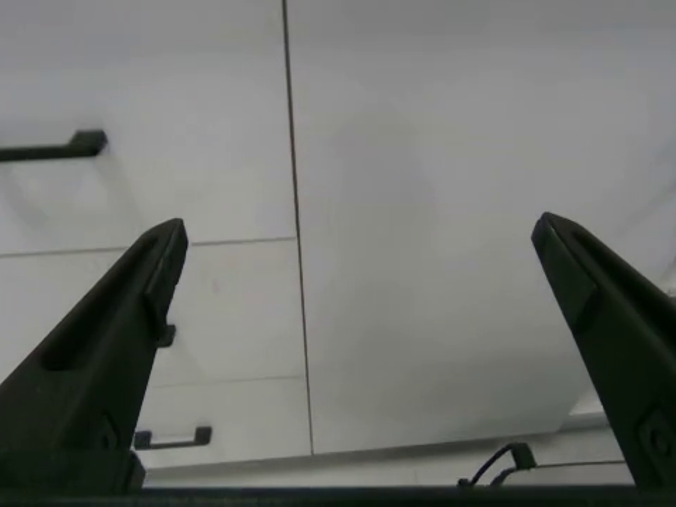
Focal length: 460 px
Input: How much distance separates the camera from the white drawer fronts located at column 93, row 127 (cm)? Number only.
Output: 33.1
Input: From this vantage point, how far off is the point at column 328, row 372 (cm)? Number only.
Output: 55.8
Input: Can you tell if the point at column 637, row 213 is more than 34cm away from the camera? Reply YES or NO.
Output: YES
